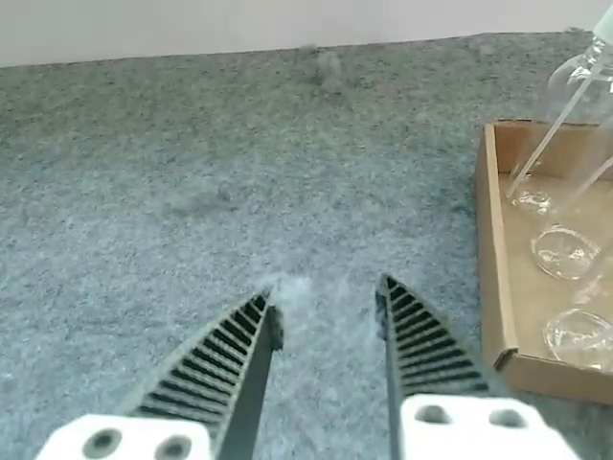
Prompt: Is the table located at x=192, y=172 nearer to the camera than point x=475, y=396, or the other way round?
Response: point x=475, y=396

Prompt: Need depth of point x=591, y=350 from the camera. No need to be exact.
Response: 22 cm

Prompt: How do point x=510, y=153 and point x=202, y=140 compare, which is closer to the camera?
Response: point x=510, y=153

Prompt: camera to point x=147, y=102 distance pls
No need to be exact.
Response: 38 cm

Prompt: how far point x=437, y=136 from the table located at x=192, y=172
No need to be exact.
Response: 18 cm

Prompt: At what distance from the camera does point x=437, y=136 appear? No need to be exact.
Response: 33 cm

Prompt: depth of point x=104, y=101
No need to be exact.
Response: 39 cm

